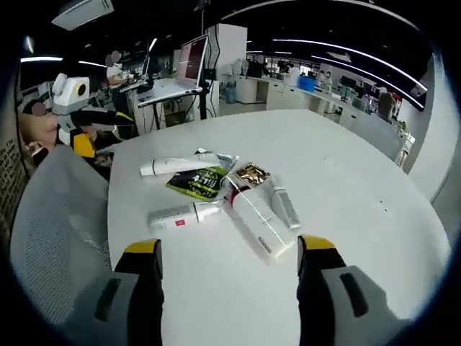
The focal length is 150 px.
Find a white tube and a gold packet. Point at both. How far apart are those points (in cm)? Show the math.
White tube: pixel (160, 166), depth ≈ 31.6 cm
Gold packet: pixel (253, 174), depth ≈ 34.3 cm
Gap in the image plane ≈ 21.0 cm
Depth gap = 34.3 - 31.6 = 2.7 cm
Straight-line distance = √(gap in the image plane² + depth gap²) = √(21.0² + 2.7²) = 21.2 cm
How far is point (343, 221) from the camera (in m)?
0.24
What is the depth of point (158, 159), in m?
0.33
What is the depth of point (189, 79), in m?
0.57
